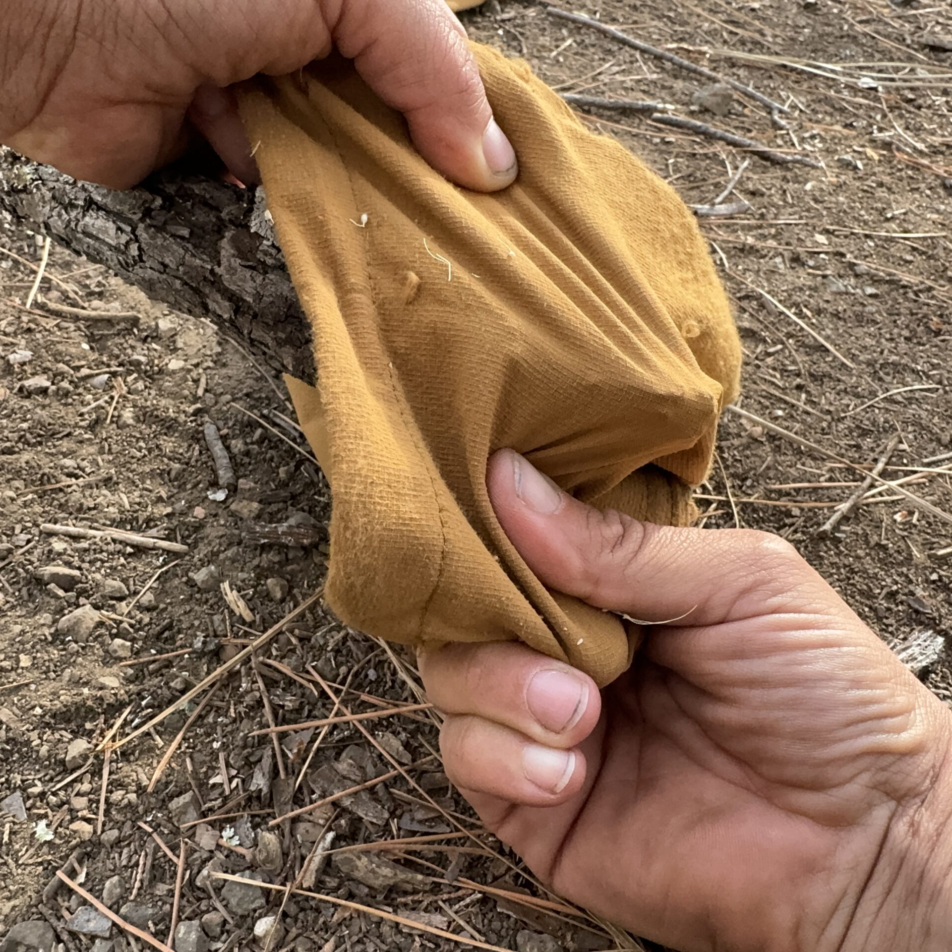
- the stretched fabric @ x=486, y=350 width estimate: 11 cm
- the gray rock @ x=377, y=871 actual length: 3 cm
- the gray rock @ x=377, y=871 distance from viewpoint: 31 cm
